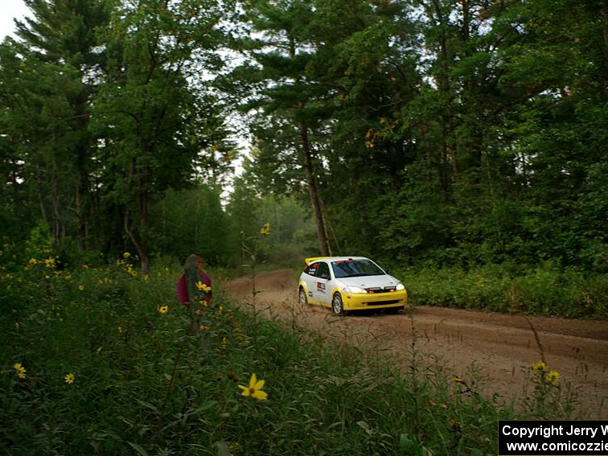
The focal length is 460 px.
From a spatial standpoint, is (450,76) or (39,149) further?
(39,149)

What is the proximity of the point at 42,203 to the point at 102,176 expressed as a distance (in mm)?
6042

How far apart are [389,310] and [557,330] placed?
468 centimetres

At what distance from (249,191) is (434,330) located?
34.9 meters

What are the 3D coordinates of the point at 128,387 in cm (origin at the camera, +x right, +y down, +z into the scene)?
(-159, 144, 418)

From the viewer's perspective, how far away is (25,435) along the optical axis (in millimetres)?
3281

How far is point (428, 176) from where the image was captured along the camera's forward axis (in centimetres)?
2074

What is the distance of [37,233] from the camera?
12.5 metres

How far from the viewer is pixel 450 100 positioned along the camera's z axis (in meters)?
18.5

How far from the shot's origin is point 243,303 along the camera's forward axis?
9.72m

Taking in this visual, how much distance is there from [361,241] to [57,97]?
60.8 feet

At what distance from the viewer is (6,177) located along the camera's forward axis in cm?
3814

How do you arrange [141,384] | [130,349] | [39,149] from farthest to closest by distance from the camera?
[39,149], [130,349], [141,384]

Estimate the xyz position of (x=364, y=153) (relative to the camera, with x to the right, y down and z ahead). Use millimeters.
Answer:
(3111, -3831, 23620)

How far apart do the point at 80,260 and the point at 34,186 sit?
1433 cm

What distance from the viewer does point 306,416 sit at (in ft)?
12.4

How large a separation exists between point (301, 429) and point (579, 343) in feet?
21.7

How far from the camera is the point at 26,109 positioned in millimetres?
25856

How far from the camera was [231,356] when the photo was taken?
15.4 ft

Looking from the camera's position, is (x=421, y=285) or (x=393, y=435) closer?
(x=393, y=435)

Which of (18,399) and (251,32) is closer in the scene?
(18,399)

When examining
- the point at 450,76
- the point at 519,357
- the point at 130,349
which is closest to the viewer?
the point at 130,349

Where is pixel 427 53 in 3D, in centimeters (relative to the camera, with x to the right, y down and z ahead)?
(614, -867, 2291)
